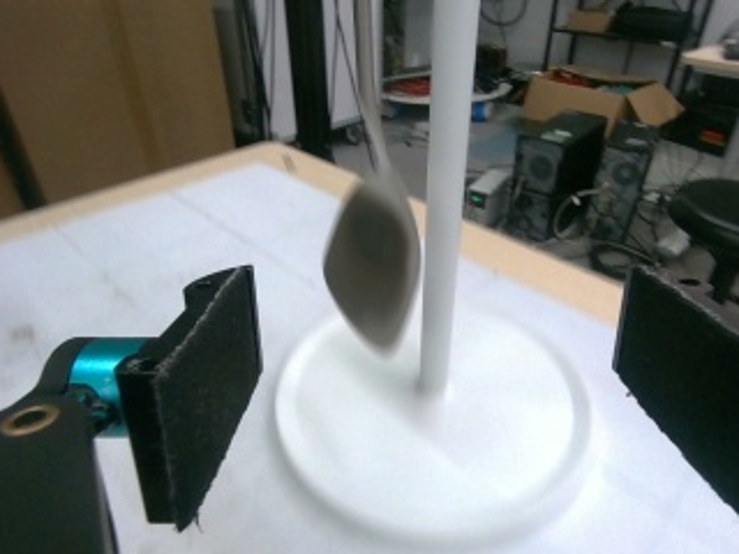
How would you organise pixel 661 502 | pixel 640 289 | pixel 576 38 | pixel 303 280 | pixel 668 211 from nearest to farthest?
pixel 640 289
pixel 661 502
pixel 303 280
pixel 668 211
pixel 576 38

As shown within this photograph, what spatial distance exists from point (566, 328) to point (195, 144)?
1.913 meters

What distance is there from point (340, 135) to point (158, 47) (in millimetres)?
1102

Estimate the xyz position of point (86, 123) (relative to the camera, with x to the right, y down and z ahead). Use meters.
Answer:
(-0.950, -0.517, 1.707)

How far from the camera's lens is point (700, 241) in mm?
1004

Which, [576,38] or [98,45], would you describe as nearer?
[98,45]

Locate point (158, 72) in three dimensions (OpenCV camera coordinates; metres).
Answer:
(-0.753, -0.731, 1.807)

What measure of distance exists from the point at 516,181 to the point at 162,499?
186.4 centimetres

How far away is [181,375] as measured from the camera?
0.070 m

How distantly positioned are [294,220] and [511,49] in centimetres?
341.3

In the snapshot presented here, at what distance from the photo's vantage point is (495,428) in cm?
30.8

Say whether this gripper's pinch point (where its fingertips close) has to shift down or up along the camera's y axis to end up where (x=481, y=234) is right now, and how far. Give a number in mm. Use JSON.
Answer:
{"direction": "up", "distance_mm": 54}

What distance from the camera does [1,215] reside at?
63.55 inches

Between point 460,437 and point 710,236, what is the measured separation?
3.090 ft

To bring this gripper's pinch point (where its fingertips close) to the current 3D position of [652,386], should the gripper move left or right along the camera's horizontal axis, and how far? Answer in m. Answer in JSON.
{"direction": "right", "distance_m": 0.039}

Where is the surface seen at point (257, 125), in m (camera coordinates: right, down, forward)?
(-0.491, -0.666, 2.222)

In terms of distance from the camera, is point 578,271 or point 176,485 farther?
point 578,271

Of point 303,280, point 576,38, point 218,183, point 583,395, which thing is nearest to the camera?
point 583,395

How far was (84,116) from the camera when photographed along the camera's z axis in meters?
1.696

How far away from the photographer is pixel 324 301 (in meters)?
0.434

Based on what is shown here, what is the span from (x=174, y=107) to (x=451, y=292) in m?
1.901

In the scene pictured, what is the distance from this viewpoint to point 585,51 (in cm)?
308.1

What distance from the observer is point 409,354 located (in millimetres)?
362

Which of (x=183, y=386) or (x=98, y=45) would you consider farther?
(x=98, y=45)

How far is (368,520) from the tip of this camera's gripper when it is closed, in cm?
19.2

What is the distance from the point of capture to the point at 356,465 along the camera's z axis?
28.8 cm

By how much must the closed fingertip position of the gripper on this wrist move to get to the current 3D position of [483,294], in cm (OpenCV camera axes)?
(8.8, 0.9, 32.5)
